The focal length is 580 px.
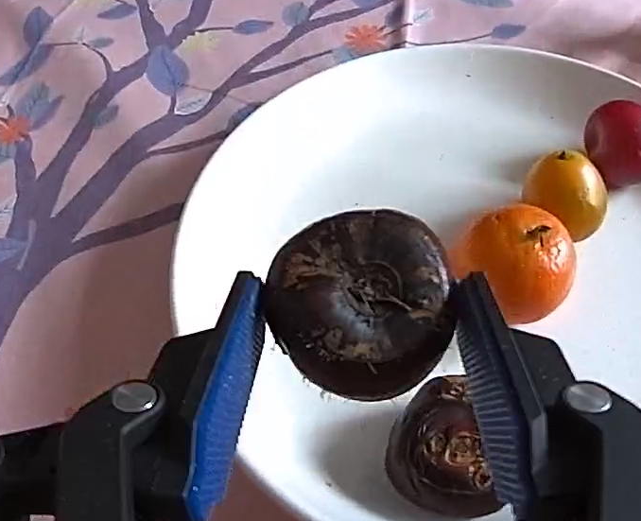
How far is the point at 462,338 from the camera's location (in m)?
0.11

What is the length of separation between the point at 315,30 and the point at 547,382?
318 mm

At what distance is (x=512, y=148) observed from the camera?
10.67 inches

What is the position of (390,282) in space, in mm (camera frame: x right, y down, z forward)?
(14, 4, 115)

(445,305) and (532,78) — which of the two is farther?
(532,78)

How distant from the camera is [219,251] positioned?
0.22 metres

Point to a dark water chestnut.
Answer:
(359, 304)

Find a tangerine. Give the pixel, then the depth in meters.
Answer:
(518,258), 0.190 meters

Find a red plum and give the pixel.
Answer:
[626,141]

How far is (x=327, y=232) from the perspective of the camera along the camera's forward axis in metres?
0.12

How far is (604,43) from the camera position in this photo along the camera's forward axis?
0.34 metres

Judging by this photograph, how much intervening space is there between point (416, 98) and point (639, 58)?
0.18m

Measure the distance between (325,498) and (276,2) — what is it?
0.33 meters

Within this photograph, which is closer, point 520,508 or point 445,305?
point 520,508

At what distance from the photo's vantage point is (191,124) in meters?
0.30

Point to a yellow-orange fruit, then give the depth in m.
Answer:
(564, 193), 0.216 m

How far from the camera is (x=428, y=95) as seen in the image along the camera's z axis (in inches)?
11.13

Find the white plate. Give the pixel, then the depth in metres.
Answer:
(369, 109), 0.273 metres

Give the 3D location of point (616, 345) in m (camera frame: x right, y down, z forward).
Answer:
(0.112, 0.037, 0.203)

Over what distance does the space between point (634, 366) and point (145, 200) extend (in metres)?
0.23

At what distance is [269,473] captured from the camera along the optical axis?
0.16 meters
